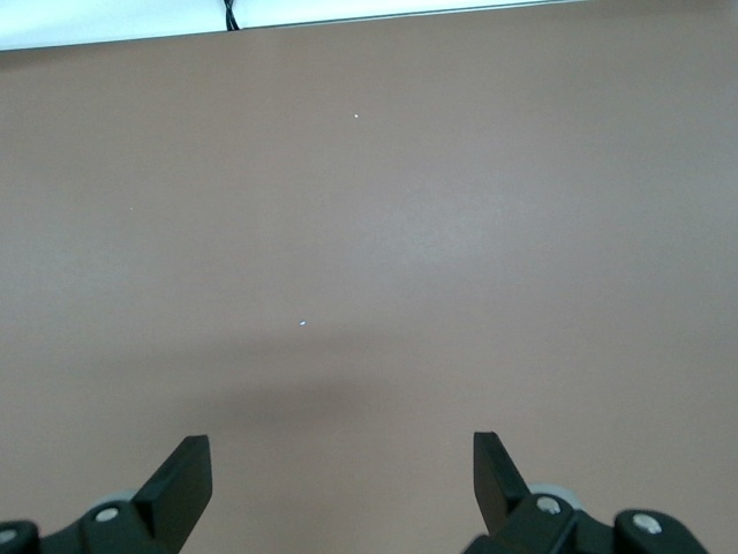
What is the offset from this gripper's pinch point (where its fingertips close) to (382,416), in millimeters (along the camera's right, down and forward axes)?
(25, 130, 454)

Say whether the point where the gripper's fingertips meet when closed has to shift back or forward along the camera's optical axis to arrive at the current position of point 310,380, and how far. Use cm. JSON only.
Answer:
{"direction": "forward", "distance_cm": 45.6}

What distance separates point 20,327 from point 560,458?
78.2 cm

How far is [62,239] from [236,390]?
0.327 m

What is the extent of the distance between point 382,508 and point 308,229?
402 mm

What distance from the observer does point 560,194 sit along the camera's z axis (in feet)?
2.005

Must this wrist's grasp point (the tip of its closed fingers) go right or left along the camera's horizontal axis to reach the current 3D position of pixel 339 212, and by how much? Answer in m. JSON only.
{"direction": "left", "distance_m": 0.034}

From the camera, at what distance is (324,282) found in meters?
0.619

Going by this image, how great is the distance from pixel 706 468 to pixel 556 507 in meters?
0.689

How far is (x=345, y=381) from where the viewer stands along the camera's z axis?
0.619 m

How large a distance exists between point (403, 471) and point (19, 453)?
1.785 ft

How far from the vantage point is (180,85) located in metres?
0.621

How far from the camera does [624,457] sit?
61.1 cm

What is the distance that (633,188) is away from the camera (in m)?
0.609

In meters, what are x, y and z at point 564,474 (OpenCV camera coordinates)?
(0.266, 0.271, 0.612)

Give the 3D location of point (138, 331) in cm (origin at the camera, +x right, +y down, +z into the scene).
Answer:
(-32.8, 7.5, 62.4)

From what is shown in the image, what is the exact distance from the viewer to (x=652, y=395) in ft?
2.002

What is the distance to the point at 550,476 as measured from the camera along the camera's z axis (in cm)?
61.3

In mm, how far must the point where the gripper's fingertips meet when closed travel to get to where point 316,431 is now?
486

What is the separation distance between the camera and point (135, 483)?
624 millimetres

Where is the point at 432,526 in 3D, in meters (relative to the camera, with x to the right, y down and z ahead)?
(0.085, 0.345, 0.617)

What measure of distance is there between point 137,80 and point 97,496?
0.590 m
